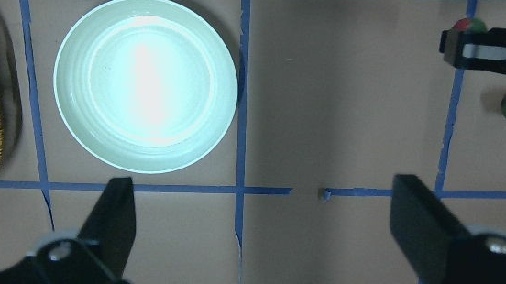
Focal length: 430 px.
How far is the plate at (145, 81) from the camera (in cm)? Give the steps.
Physical size: about 19.5 cm
Edge pixels: (54, 84), (236, 84)
Size in pixels = 236 - 54 = 182 px
Depth = focal length * physical size / size in pixels = 430 * 19.5 / 182 = 46.1 cm
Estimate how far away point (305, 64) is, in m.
0.473
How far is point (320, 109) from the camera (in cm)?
48.8
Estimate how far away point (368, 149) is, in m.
0.501
